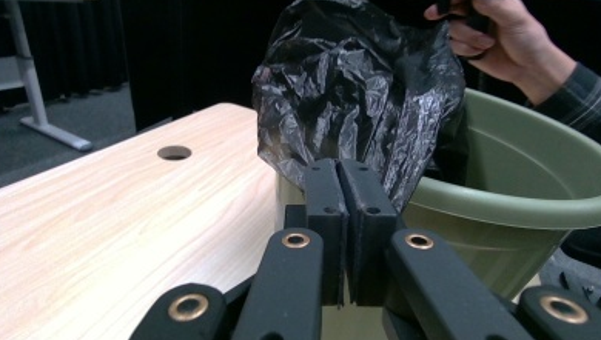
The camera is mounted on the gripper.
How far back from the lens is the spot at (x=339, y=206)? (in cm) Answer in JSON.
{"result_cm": 8.3}

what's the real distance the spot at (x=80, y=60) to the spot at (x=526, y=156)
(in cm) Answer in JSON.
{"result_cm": 260.7}

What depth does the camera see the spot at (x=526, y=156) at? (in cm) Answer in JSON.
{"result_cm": 25.6}

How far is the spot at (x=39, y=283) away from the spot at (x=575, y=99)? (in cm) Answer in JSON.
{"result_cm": 56.7}

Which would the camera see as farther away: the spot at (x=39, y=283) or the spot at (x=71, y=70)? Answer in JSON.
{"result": "spot at (x=71, y=70)"}

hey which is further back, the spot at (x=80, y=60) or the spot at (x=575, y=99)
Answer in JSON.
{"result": "spot at (x=80, y=60)"}

